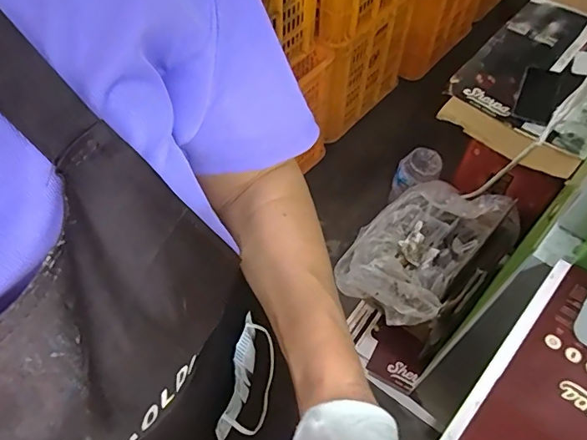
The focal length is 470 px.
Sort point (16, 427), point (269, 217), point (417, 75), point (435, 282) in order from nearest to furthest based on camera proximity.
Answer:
point (16, 427) < point (269, 217) < point (435, 282) < point (417, 75)

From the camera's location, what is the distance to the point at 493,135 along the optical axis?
1062mm

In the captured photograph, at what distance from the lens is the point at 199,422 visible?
0.322 m

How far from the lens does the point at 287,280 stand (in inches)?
11.63

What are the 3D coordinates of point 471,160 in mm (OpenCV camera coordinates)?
(457, -153, 1243)

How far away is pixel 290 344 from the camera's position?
27.3cm

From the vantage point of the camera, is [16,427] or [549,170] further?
[549,170]

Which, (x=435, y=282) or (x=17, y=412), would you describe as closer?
(x=17, y=412)

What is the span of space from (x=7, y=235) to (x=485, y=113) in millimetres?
1106

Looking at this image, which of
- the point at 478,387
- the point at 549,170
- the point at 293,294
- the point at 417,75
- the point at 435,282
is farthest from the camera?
the point at 417,75

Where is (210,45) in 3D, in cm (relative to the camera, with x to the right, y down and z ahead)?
(-4.0, -8.3, 22.0)

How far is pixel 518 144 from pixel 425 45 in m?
0.838

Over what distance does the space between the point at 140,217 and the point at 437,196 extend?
1049mm

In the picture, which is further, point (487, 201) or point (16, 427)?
point (487, 201)

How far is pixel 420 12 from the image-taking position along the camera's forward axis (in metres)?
1.611

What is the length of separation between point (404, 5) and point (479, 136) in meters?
0.626

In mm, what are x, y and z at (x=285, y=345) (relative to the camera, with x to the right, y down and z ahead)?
(-5, 74, 275)

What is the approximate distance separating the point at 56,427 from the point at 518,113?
1.140 m

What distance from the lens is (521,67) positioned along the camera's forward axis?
118.2 cm

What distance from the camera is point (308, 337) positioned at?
264 mm

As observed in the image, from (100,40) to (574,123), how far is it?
1080 millimetres

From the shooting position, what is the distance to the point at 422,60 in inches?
68.91

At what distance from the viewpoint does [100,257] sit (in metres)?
0.185
